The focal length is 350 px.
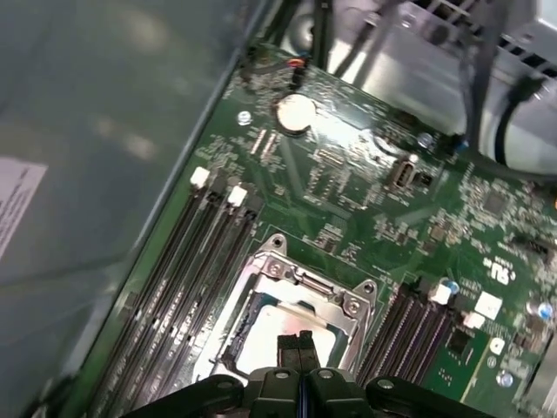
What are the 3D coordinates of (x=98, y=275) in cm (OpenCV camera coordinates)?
(-7.8, 2.7, 15.0)

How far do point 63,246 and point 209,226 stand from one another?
0.080 meters

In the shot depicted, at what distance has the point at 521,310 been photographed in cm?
19.3

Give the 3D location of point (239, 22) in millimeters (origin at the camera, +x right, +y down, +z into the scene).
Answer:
(-17, -87, 157)

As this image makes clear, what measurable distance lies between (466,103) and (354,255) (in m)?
0.091

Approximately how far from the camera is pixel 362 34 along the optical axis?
0.208 m

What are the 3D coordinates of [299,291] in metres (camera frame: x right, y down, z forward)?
(0.012, 0.041, 0.181)

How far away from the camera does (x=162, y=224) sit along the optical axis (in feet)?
0.603

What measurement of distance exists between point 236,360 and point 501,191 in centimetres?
17.4

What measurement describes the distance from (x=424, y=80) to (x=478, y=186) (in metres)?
0.071

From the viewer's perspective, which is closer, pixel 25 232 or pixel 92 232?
pixel 25 232

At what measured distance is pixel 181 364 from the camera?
18.3 cm

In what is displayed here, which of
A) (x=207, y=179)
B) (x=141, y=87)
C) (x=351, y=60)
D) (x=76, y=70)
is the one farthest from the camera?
(x=351, y=60)

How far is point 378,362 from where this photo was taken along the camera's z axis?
0.185 meters

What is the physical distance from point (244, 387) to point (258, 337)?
7.2 centimetres

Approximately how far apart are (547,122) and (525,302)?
0.111 m

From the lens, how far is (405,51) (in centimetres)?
20.7

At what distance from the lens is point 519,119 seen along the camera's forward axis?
20.8 cm

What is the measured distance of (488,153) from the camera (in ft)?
0.673

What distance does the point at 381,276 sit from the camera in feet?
0.623

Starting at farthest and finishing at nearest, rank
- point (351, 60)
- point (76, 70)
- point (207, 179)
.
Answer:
point (351, 60) → point (207, 179) → point (76, 70)

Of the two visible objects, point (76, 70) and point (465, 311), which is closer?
point (76, 70)

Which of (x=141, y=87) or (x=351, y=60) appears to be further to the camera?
(x=351, y=60)
